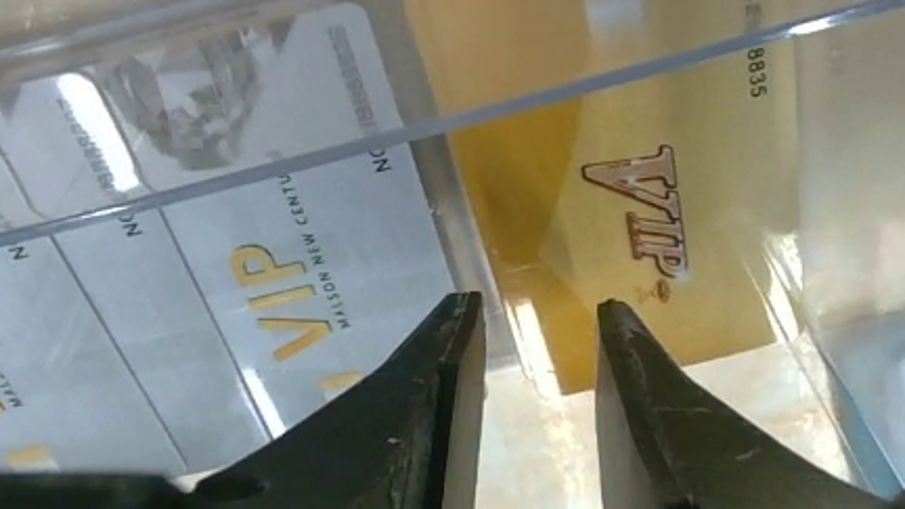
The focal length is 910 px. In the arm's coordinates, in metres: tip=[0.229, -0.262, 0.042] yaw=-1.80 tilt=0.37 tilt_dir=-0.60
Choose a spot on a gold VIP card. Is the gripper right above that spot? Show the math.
Gold VIP card: at (631, 181)
Going straight down, the gripper lands at: (523, 284)
Offset right in the picture ≈ 0.018 m
Offset up in the picture ≈ 0.021 m
Picture right, in the arm's axes = (cos(yaw), sin(yaw)) = (cos(-1.80), sin(-1.80)) = (-0.227, -0.974)
Picture up, in the arm's axes = (-sin(yaw), cos(yaw)) = (0.974, -0.227)
Move = offset right · picture right + offset up · picture up = 0.018 · (-0.227, -0.974) + 0.021 · (0.974, -0.227) = (0.016, -0.022) m
Goal = tip + move = (0.229, -0.262) + (0.016, -0.022) = (0.245, -0.284) m
Length of the move = √(0.016² + (-0.022)²) = 0.027 m
Lined up (within 0.02 m)? 0.027 ≥ 0.02, so no
